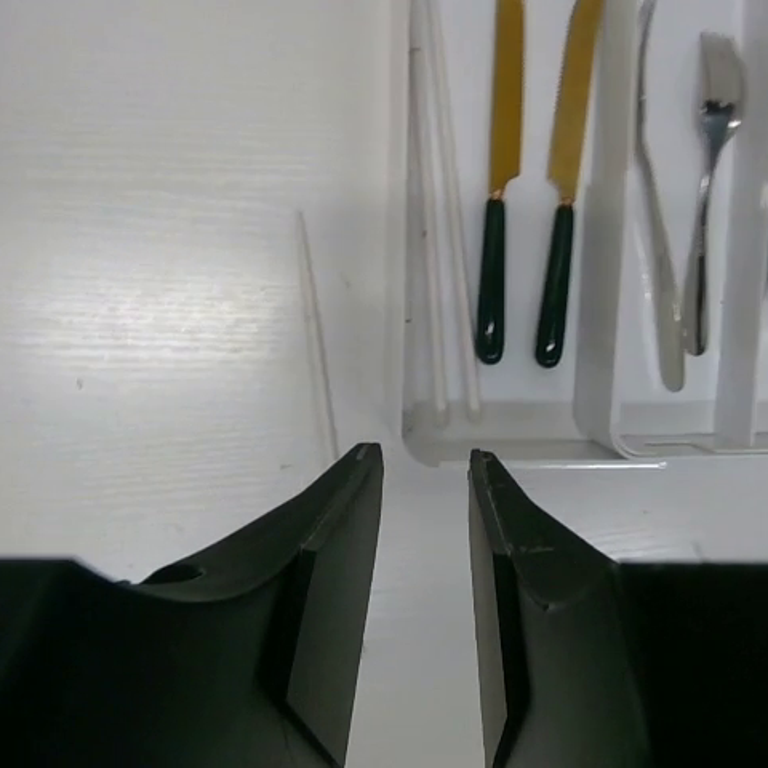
- the silver fork seen at (722, 108) left/right from fingers: Right by 14.5 cm
- the knife seen at (583, 31) offset left or right of the fingertips: Right by 7.1 cm
- the silver fork seen at (722, 108) approach depth from the fingertips: 23.2 cm
